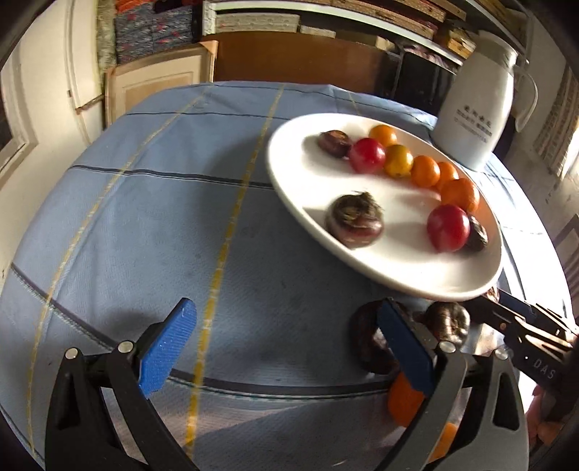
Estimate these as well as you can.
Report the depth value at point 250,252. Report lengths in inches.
It's about 6.2 inches away.
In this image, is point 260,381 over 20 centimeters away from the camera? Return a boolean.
False
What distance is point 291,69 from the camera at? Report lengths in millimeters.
Around 836 millimeters.
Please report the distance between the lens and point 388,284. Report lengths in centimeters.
About 11.2 centimeters.
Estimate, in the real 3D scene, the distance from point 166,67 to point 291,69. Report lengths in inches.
Estimated: 24.3 inches.
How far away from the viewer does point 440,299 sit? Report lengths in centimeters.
Point 440,299 sits about 10.5 centimeters away.
